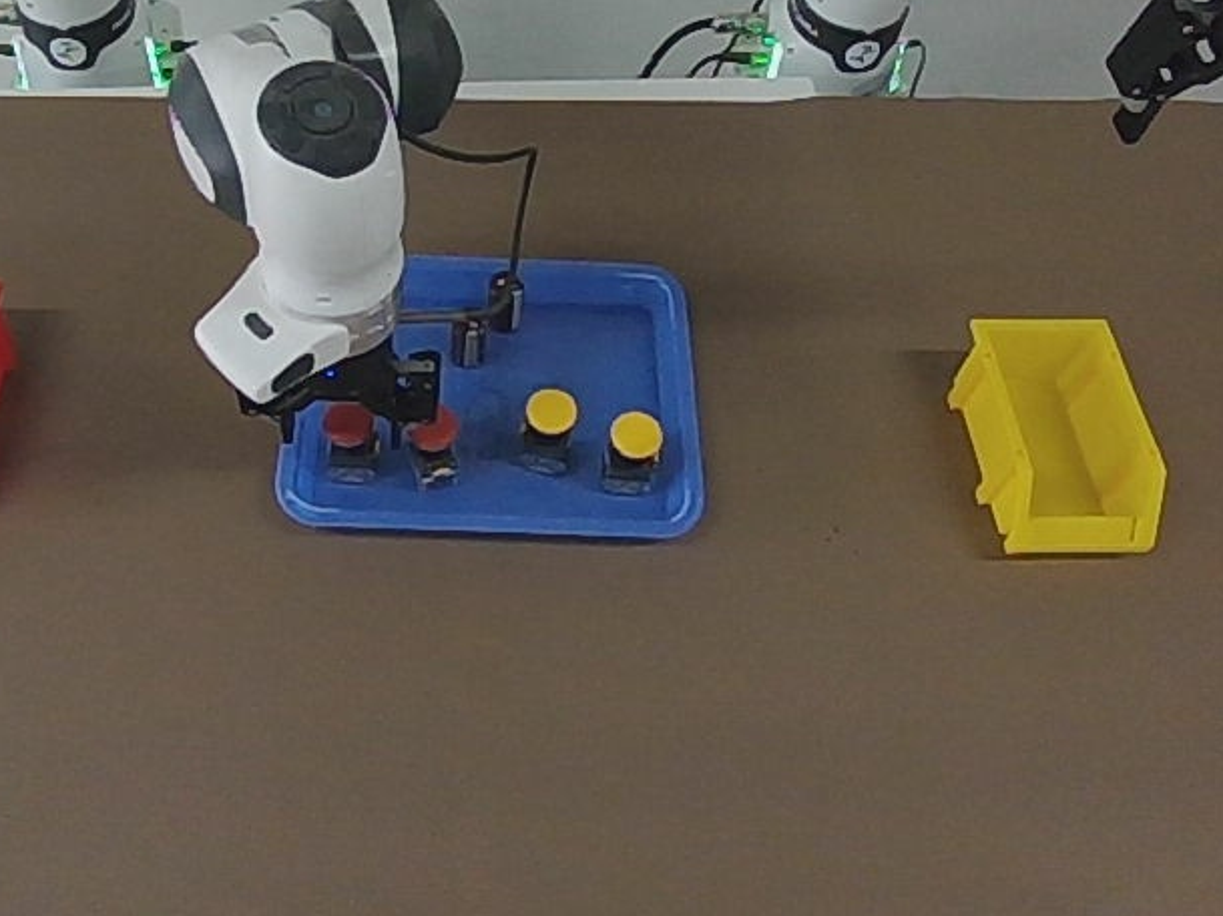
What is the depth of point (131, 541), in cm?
96.0
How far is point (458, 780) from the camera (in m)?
0.857
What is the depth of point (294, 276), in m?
0.708
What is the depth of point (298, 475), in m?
0.968
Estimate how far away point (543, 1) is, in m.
1.939
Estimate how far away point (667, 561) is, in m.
0.957
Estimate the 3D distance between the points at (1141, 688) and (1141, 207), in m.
0.495
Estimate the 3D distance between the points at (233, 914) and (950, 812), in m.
0.490
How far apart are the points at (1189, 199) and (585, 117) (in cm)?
58.6
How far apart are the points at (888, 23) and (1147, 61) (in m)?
0.634
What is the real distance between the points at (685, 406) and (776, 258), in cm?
20.8
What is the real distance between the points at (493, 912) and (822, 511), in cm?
39.9
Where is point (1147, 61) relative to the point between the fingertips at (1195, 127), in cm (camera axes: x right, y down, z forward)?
-7.0, -2.4, -7.2
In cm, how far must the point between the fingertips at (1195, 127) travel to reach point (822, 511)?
38.7
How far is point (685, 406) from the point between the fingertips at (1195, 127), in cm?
41.3
